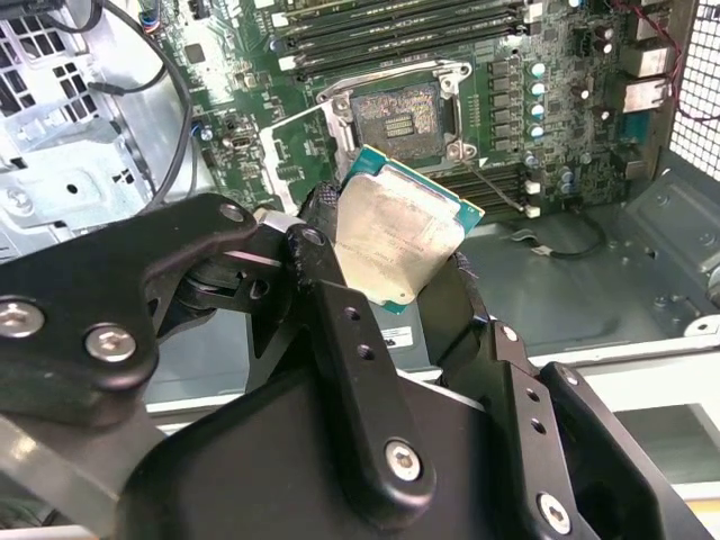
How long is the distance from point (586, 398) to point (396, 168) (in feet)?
0.26

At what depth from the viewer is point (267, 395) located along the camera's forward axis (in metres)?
0.07

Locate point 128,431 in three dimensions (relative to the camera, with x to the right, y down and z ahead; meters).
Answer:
(-0.031, 0.022, 0.061)

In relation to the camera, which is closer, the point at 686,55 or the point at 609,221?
the point at 686,55

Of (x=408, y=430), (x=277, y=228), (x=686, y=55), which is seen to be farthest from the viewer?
(x=686, y=55)

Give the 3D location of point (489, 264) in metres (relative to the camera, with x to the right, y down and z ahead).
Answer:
(0.095, -0.002, 0.320)

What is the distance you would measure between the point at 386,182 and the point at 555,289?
19.5cm

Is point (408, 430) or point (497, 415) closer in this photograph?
point (408, 430)

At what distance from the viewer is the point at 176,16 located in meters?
0.27

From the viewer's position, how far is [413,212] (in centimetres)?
13.9

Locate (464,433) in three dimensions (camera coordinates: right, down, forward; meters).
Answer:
(0.020, 0.031, 0.082)

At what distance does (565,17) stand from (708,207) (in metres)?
0.14

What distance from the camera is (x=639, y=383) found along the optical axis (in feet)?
0.77

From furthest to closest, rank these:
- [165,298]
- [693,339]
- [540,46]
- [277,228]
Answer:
[540,46]
[693,339]
[277,228]
[165,298]

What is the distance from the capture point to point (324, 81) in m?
0.29

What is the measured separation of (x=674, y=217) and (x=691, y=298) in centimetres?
5.2

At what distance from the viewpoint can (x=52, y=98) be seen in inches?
10.66

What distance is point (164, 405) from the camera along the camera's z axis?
256 mm

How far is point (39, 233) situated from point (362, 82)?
0.727 feet

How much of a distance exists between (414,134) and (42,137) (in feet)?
0.75

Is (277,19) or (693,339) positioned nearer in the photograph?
(693,339)

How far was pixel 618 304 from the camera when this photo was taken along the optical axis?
260mm

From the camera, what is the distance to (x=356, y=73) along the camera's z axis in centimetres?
28.8
